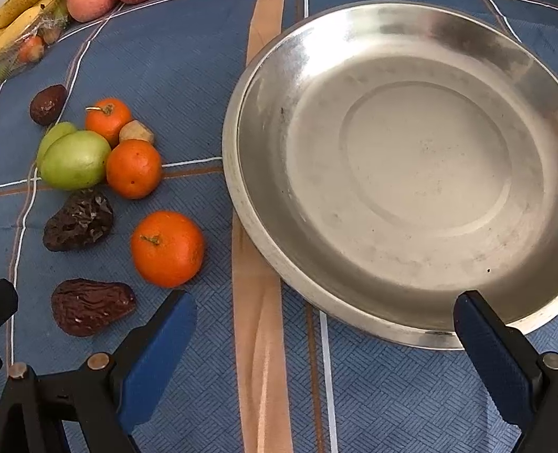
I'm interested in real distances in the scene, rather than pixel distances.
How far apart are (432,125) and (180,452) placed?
240mm

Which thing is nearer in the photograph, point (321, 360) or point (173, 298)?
point (173, 298)

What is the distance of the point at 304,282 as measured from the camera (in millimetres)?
126

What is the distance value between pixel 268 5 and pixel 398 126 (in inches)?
6.44

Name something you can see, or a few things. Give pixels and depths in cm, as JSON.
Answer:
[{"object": "steel plate", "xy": [556, 105], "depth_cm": 14.4}]

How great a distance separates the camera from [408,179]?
0.167 metres

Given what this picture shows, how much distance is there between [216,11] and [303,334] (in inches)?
10.65

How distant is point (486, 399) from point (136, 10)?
448mm

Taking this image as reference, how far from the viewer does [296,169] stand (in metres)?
0.175

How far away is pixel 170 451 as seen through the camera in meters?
0.135

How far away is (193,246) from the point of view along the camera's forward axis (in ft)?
0.495

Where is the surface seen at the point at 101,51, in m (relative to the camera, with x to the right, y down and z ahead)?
(-0.186, -0.168, 0.253)

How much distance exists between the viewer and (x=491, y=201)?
154 millimetres

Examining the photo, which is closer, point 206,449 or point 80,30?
point 206,449

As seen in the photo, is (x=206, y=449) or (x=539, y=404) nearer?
(x=539, y=404)

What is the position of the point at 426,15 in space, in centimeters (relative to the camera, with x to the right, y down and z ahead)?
(10.2, -15.2, 17.7)

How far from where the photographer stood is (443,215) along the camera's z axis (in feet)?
0.515

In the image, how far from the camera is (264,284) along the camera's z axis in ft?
0.522
